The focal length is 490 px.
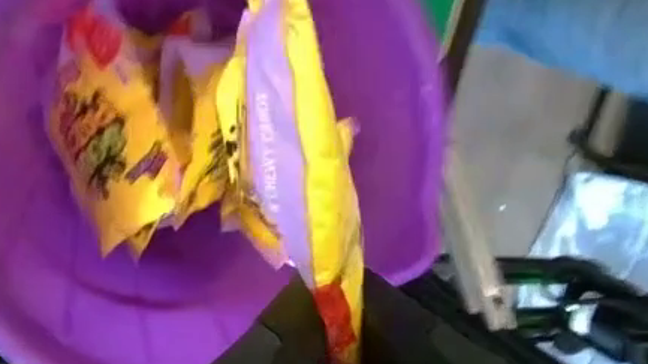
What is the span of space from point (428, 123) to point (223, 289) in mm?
115

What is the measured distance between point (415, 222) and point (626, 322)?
37.1 cm

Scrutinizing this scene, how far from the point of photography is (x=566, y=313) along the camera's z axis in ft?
1.61

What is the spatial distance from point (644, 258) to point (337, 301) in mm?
1950

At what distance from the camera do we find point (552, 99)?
67.62 inches

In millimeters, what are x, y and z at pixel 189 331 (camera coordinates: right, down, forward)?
(-55, 60, 191)

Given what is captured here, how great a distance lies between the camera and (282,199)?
0.08 metres

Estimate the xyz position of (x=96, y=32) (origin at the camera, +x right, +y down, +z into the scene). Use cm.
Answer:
(-8.5, -5.6, 17.6)

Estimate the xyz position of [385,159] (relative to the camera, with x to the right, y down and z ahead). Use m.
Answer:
(0.025, -0.009, 0.203)

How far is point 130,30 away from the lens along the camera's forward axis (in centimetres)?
18.8

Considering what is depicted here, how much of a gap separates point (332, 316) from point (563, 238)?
207.0 centimetres

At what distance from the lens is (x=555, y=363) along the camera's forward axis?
0.904ft

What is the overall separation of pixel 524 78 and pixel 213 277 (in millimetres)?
1606

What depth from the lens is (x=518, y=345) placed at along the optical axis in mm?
288

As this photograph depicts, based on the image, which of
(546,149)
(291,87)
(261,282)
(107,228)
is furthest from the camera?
(546,149)

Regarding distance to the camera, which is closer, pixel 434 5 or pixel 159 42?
pixel 159 42

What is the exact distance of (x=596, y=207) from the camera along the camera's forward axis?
1843mm

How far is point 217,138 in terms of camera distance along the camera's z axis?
0.18m

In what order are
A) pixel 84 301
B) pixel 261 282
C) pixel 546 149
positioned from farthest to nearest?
pixel 546 149 → pixel 261 282 → pixel 84 301

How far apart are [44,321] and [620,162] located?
6.615 feet

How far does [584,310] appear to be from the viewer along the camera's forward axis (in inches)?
18.84

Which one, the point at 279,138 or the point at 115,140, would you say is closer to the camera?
the point at 279,138

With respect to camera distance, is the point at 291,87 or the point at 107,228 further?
the point at 107,228
